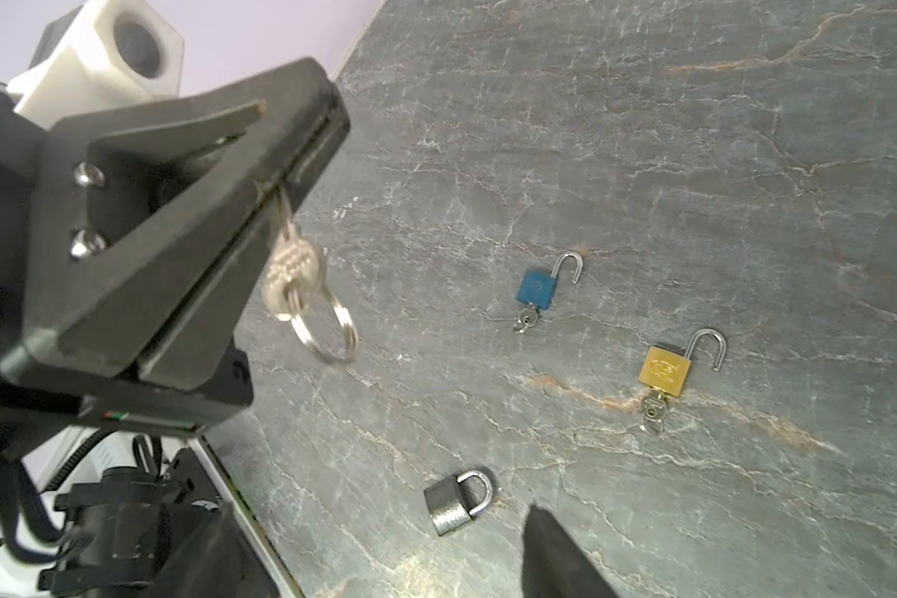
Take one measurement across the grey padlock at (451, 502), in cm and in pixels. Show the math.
True size ≈ 5.3 cm
Opposite edges: (429, 514), (494, 482)
Apparent size = √((494 − 429)² + (514 − 482)²) = 72 px
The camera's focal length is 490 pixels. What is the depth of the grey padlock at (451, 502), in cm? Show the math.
Distance from the camera = focal length × true size / apparent size = 490 × 5.3 / 72 = 36.1 cm
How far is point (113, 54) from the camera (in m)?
0.169
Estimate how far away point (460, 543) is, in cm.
35.4
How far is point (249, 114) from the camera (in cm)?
12.0
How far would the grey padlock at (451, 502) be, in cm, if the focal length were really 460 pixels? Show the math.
Distance from the camera = focal length × true size / apparent size = 460 × 5.3 / 72 = 33.9 cm
